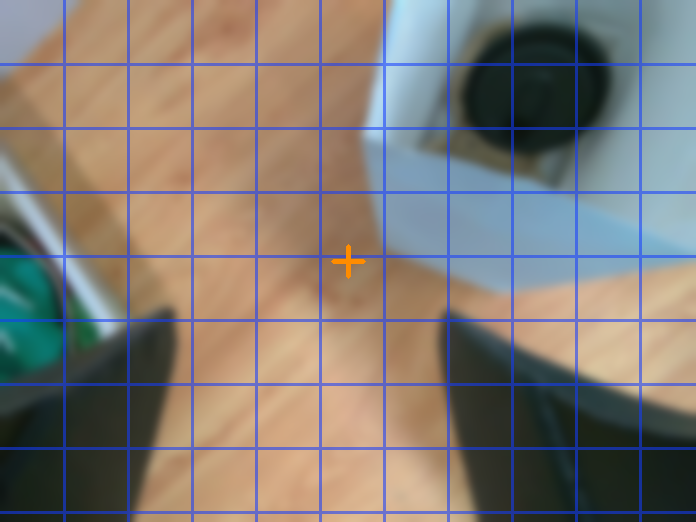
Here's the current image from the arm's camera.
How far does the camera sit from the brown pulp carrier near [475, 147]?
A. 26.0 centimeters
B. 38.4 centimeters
B
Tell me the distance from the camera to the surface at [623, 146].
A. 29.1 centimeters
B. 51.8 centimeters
A
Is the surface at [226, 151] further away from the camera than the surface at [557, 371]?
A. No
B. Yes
B
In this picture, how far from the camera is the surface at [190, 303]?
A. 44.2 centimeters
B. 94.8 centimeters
A
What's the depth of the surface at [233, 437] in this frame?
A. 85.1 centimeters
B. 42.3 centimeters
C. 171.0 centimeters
B
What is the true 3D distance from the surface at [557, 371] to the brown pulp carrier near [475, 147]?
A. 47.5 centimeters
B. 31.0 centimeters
B
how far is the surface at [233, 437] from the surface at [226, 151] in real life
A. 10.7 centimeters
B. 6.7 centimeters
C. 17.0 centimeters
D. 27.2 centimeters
D
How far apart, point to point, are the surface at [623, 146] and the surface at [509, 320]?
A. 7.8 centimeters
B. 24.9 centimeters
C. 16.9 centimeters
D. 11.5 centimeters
C
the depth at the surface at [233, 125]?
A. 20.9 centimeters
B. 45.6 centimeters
B
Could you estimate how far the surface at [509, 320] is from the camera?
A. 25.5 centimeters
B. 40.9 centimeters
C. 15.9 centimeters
B
